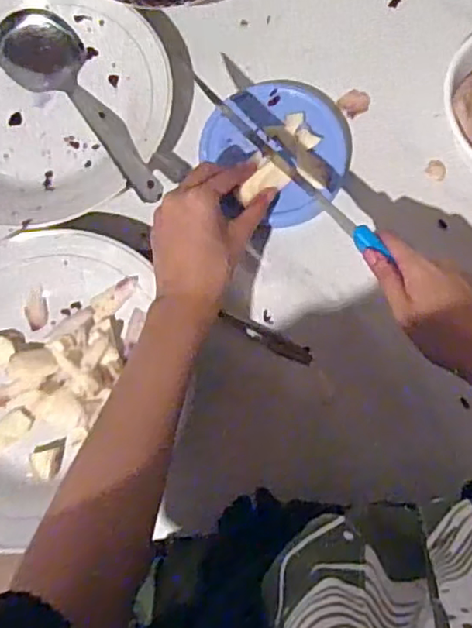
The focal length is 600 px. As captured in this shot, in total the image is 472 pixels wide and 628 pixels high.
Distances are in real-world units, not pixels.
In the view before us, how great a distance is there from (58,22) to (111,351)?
0.942 feet

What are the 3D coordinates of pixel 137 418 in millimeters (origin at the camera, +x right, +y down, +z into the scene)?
(-55, 57, 384)

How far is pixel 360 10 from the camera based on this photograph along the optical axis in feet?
1.72

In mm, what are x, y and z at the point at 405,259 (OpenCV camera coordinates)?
(120, -38, 418)

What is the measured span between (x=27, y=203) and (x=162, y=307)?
0.566ft

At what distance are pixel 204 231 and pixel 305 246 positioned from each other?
0.12 metres

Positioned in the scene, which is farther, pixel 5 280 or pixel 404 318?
pixel 5 280

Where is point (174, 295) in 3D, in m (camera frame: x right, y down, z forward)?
(-0.040, -0.014, 0.416)

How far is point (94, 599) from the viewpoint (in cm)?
32.7

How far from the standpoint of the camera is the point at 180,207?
1.388 feet

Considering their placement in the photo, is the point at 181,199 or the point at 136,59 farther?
the point at 136,59

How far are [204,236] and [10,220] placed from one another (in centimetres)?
17.1

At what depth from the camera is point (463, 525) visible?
0.32m

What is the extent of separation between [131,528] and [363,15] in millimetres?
458

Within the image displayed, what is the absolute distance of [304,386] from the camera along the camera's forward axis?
1.671 feet

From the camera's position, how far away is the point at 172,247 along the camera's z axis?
42.6cm

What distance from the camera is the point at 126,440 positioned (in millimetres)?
377

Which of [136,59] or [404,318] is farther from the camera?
[136,59]

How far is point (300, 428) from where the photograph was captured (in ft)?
1.67

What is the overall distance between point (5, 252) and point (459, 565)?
383mm

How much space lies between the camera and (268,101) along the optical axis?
0.50 meters
